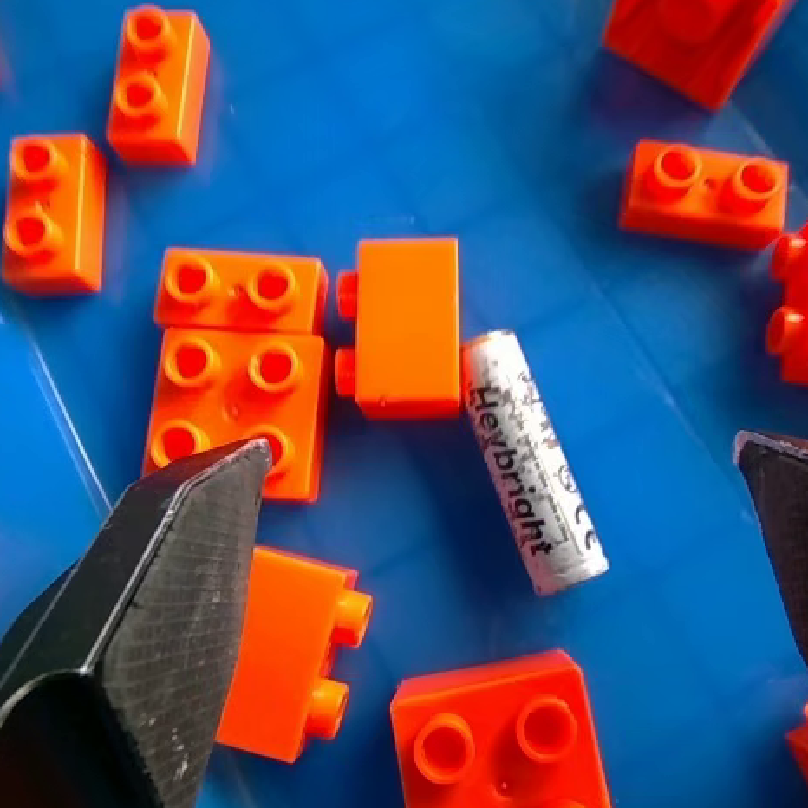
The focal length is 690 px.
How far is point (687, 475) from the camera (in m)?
0.128
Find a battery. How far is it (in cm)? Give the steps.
Position in the image: (538, 493)
Opposite edges: (477, 338), (574, 584)
Span in the image = sqrt((574 - 477)**2 + (584 - 338)**2) = 264 px
Physical span ~ 4.5 cm
Distance = focal length * physical span / span in the image = 690 * 4.5 / 264 = 11.8 cm
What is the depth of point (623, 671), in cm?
12.1
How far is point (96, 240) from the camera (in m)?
0.136
